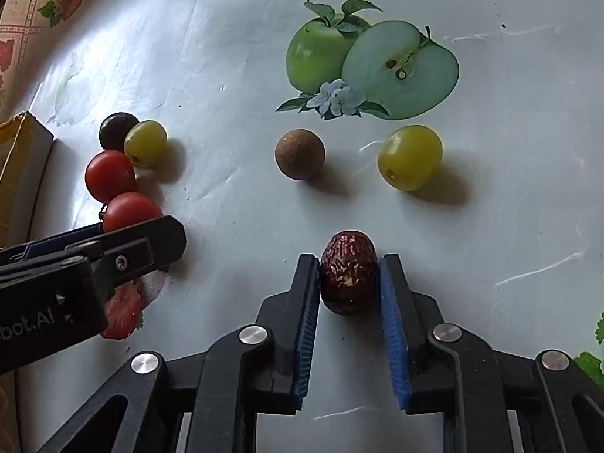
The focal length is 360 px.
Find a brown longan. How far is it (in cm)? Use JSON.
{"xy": [300, 155], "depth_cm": 14.7}
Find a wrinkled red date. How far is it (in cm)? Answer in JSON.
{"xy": [349, 271], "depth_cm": 11.4}
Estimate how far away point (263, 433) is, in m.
0.105
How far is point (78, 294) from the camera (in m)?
0.064
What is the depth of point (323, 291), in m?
0.116
